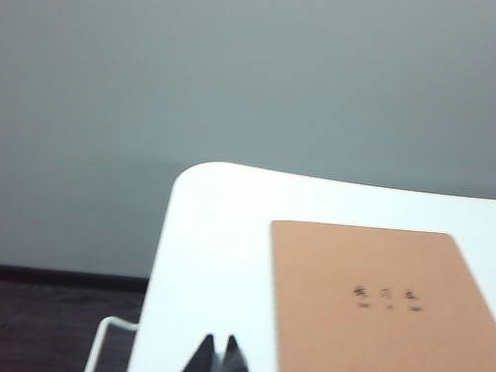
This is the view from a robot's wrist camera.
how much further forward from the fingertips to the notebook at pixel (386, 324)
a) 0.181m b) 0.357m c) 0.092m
a
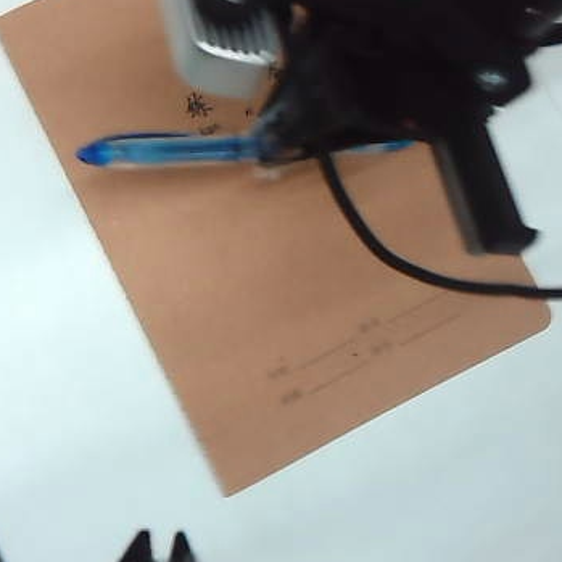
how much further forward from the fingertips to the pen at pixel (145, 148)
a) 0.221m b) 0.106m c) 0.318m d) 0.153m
a
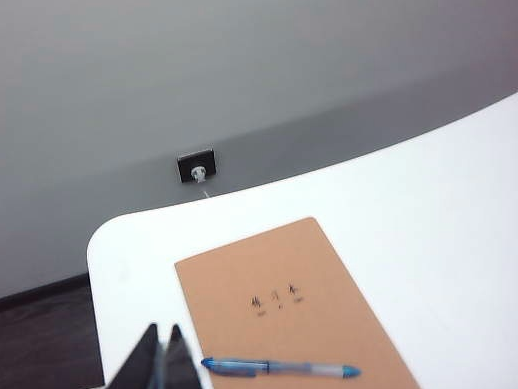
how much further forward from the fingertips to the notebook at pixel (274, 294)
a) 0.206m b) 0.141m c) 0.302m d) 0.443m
c
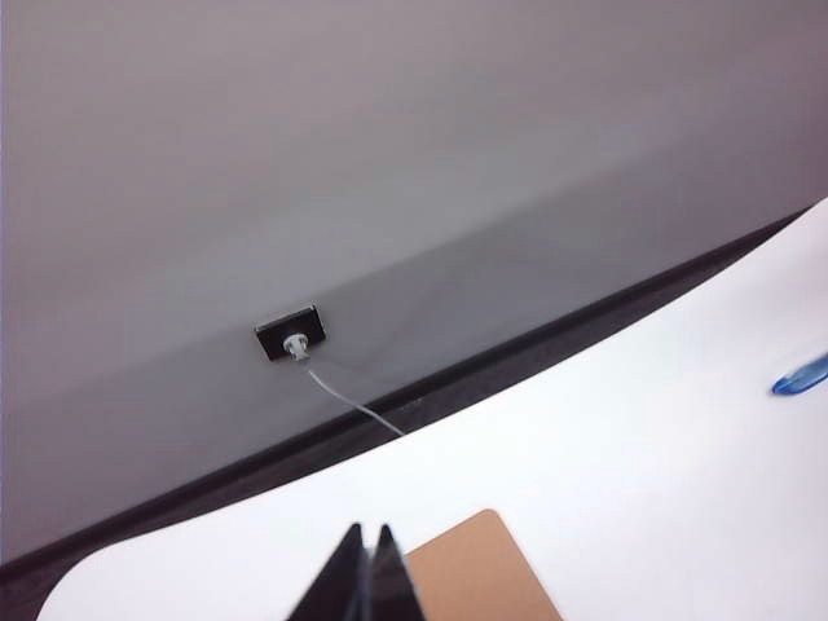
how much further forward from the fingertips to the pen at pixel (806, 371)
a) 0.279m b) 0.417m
a
